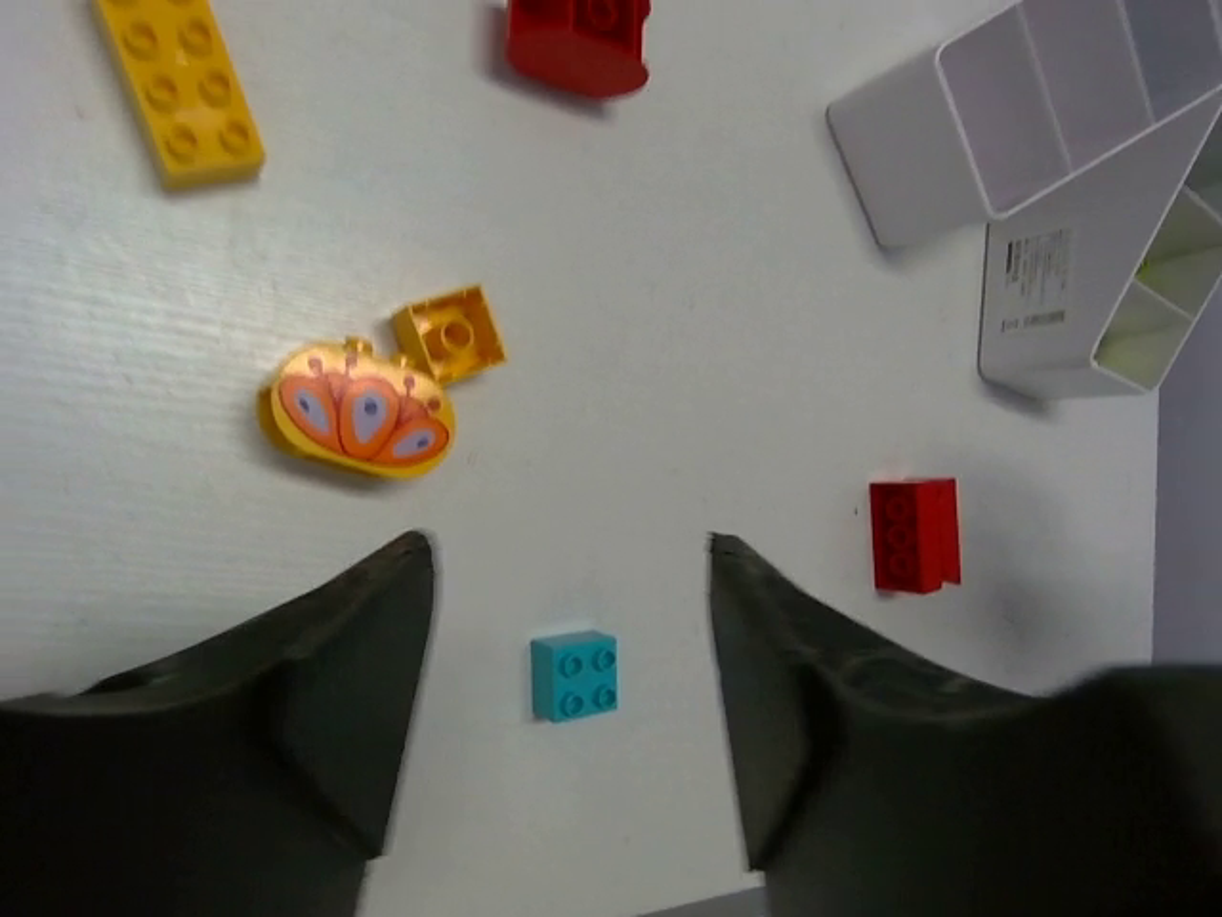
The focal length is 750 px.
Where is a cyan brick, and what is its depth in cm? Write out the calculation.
Position in the image: (573, 675)
Edges: (529, 677), (617, 677)
Apparent span = 617 - 529 = 88 px
True span ≈ 3.7 cm
Distance = focal length × true span / apparent span = 750 × 3.7 / 88 = 31.5 cm
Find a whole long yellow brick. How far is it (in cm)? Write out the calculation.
Position in the image: (176, 86)
Edges: (134, 104), (232, 66)
Apparent span = √((232 - 134)² + (104 - 66)²) = 105 px
True span ≈ 3.2 cm
Distance = focal length × true span / apparent span = 750 × 3.2 / 105 = 22.9 cm
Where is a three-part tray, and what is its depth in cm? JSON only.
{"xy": [898, 153], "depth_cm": 40.8}
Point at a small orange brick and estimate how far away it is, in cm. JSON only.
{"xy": [451, 333], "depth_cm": 28.8}
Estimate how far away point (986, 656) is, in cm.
50.6
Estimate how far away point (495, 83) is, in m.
0.31
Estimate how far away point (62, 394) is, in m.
0.23
